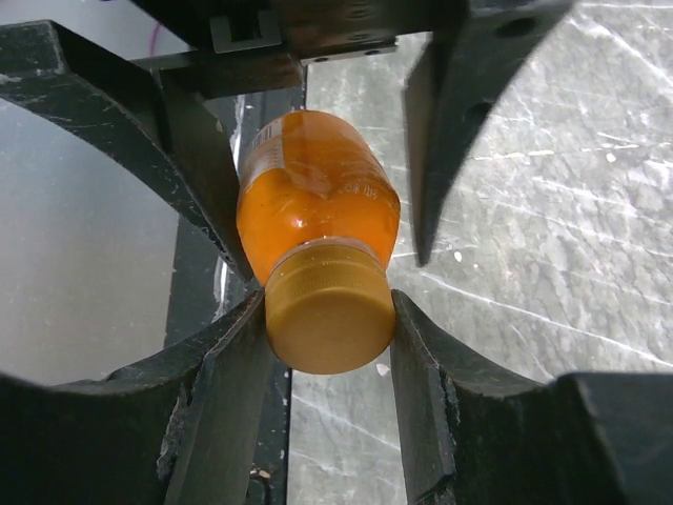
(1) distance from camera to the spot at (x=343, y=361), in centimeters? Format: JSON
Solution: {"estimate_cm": 13.0}
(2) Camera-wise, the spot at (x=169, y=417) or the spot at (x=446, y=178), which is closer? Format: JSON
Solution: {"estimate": "spot at (x=169, y=417)"}
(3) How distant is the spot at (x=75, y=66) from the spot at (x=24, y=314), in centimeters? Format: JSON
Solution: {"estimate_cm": 41.9}
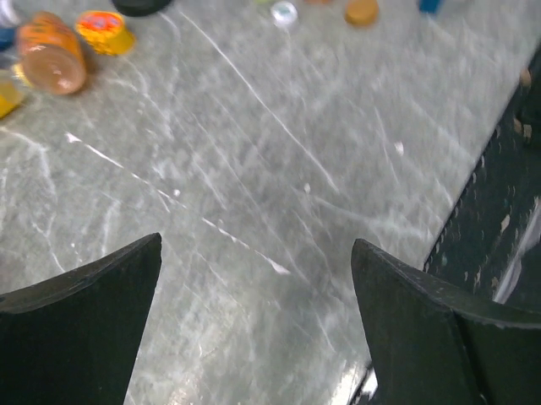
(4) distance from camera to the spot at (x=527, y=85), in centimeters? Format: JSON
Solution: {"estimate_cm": 35.0}
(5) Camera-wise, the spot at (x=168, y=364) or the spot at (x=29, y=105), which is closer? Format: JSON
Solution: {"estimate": "spot at (x=168, y=364)"}
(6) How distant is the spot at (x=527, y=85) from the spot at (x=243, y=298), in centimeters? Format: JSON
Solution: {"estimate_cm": 37.3}
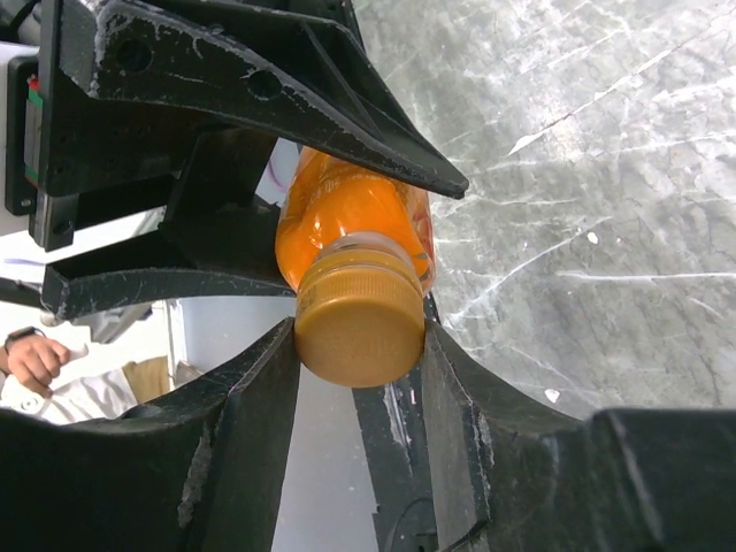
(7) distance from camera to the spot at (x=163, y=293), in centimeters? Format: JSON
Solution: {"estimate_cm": 16.2}
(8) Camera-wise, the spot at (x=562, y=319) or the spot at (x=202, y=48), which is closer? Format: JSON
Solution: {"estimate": "spot at (x=202, y=48)"}
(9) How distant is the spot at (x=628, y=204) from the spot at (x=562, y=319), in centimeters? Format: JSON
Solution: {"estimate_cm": 8.2}
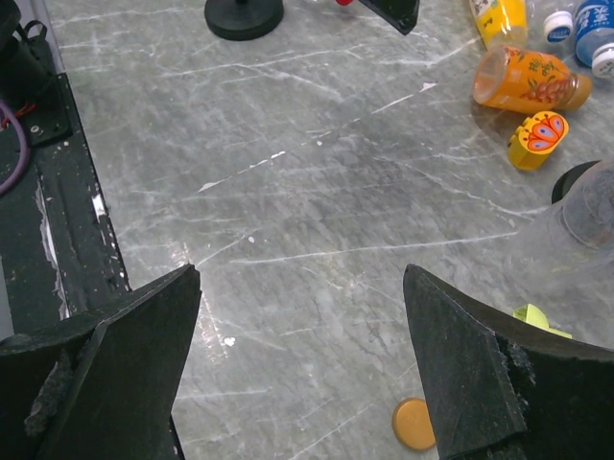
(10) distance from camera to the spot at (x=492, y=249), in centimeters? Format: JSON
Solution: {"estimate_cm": 38.6}
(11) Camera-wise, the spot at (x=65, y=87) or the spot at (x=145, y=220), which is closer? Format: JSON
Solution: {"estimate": "spot at (x=145, y=220)"}
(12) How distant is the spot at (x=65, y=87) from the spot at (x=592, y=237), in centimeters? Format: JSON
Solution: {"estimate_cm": 61.8}
